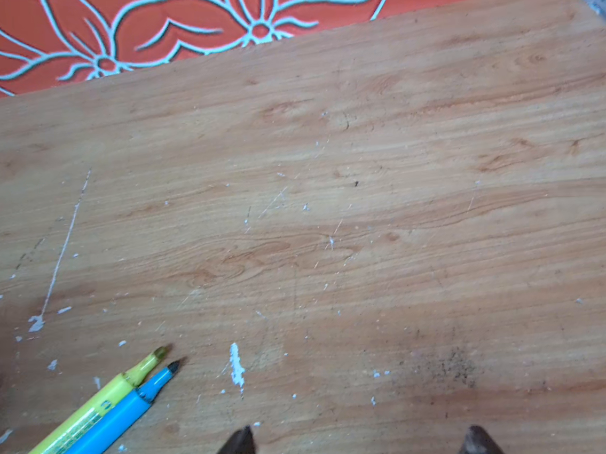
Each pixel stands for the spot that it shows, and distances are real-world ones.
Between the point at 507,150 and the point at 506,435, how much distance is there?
0.683ft

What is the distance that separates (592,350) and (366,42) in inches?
15.40

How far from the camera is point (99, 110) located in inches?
19.69

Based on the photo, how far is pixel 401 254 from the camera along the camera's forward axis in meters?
0.251

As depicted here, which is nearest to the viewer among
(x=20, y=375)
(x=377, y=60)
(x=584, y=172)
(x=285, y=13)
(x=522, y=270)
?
(x=522, y=270)

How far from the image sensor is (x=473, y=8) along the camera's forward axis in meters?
0.427

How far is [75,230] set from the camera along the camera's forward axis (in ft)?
1.208

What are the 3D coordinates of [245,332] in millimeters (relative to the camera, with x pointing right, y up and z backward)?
(-37, -68, -251)

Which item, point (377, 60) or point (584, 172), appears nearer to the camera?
point (584, 172)

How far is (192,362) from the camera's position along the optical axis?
0.821 ft

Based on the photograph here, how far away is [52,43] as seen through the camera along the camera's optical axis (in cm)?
56.8

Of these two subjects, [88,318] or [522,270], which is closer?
[522,270]

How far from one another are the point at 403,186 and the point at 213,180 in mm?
179

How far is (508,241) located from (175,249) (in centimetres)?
26.1

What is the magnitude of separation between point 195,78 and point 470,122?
348mm

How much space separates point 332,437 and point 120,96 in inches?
18.88

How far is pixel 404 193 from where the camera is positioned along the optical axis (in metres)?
0.285

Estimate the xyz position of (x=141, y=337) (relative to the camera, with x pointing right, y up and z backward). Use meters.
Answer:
(-0.111, -0.075, -0.274)

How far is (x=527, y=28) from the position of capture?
374 mm

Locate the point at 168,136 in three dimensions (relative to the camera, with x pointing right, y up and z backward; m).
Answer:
(-0.142, 0.092, -0.426)

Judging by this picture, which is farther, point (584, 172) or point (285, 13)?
point (285, 13)

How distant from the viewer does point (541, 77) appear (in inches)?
12.69

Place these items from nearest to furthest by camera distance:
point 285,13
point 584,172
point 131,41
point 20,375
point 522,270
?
point 522,270 < point 584,172 < point 20,375 < point 285,13 < point 131,41
